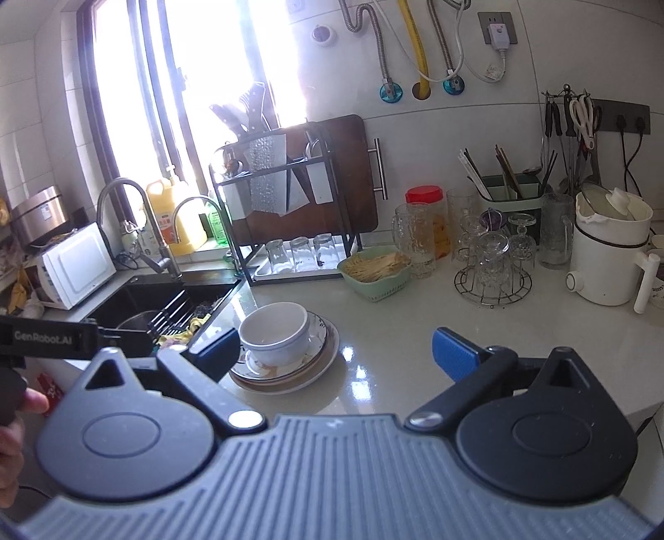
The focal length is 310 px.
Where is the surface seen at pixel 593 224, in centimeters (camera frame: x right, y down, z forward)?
(44.4, -5.6, 39.1)

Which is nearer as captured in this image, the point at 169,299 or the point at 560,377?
the point at 560,377

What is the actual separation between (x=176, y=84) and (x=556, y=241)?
1.242 m

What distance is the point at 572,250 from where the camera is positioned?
0.488m

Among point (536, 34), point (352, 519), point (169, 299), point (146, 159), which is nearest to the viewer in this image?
point (352, 519)

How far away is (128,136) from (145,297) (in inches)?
28.82

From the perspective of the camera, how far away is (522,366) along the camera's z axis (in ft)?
0.257

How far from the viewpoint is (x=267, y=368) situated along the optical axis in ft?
1.544

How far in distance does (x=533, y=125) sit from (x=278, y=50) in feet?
2.258

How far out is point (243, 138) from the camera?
642 millimetres

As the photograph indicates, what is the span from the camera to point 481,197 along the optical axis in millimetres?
638

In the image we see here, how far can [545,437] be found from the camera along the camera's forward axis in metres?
0.042

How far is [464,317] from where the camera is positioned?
1.708ft

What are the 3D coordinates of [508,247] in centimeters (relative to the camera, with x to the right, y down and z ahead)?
(28.3, -1.6, 44.9)

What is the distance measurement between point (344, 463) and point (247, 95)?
2.318 feet

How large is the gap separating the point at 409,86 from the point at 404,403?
26.59 inches

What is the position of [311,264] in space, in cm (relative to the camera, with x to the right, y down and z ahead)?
(-6.6, 1.8, 80.4)

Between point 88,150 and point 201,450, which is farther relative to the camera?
point 88,150

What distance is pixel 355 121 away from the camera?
0.703 m

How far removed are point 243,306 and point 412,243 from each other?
0.432m

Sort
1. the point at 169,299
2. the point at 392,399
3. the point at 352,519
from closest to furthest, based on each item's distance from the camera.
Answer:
the point at 352,519, the point at 392,399, the point at 169,299

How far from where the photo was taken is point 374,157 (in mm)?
728

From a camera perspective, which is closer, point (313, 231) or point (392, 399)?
point (392, 399)
